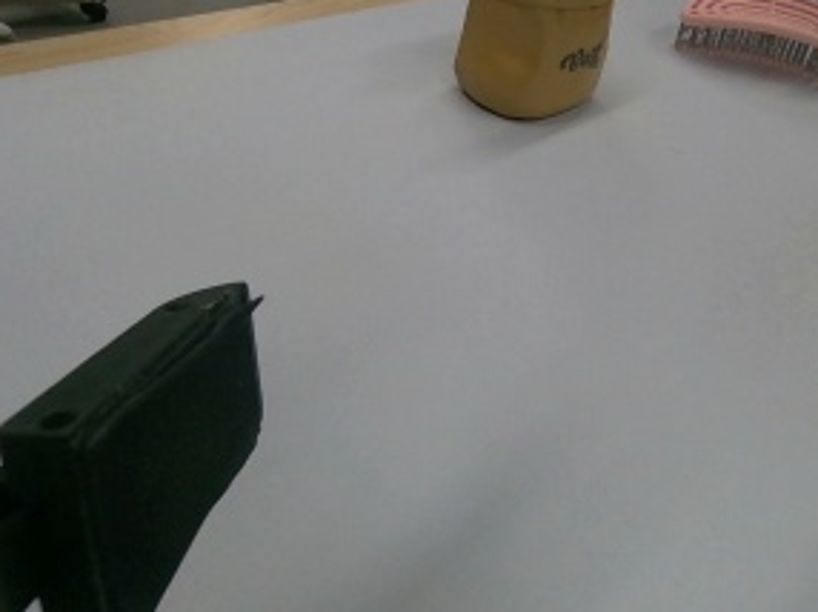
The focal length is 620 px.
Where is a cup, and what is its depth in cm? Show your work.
Location: (539, 30)
Edges: (466, 5), (606, 35)
Span in pixels = sqrt((606 - 466)**2 + (35 - 5)**2) = 143 px
True span ~ 7.4 cm
Distance = focal length * true span / span in pixels = 620 * 7.4 / 143 = 32.1 cm
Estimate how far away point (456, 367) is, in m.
0.201
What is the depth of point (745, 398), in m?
0.204
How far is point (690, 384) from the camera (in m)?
0.206
